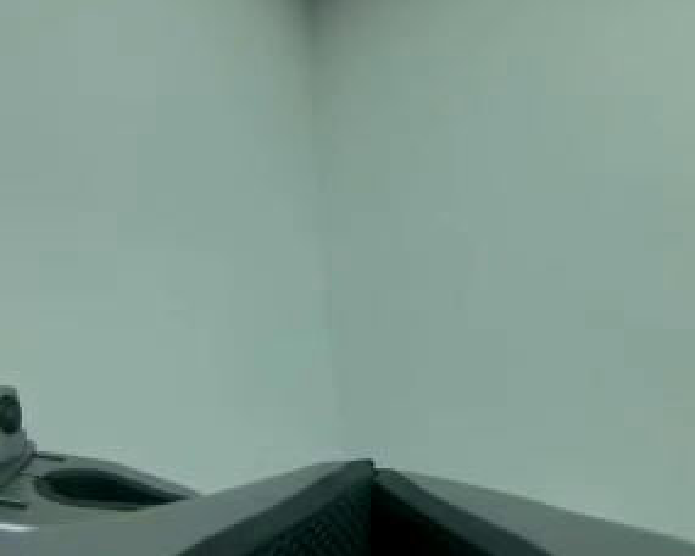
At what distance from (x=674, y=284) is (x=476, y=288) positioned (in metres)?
0.484

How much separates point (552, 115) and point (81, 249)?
1084mm

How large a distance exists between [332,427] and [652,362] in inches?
34.51

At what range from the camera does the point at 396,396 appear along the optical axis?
0.989 m

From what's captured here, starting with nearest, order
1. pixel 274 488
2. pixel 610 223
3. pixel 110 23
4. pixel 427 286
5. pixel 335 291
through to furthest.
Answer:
pixel 274 488 < pixel 110 23 < pixel 610 223 < pixel 427 286 < pixel 335 291

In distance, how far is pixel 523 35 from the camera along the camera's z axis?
873 millimetres

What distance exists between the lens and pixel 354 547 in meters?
0.090

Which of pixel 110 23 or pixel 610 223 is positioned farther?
pixel 610 223

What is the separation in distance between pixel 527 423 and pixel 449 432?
20.8 centimetres

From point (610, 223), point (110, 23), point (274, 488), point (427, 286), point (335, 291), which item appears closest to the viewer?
point (274, 488)

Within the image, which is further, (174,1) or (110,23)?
(174,1)

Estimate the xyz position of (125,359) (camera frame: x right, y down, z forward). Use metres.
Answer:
(-0.397, 0.142, 0.602)

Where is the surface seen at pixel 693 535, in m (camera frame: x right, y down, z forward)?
(0.826, 0.631, 0.544)

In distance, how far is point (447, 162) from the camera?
0.965 m

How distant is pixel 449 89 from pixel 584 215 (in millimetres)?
528

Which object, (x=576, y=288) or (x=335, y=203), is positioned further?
(x=335, y=203)

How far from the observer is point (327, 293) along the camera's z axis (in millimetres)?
1129

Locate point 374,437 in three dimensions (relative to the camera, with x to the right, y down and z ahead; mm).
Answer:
(73, 467, 1014)

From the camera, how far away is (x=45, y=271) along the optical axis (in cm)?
50.7

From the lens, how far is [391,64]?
3.546ft

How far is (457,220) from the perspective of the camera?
3.083 ft

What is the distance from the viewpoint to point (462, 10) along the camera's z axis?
971 millimetres

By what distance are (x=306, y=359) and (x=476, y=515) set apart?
968mm
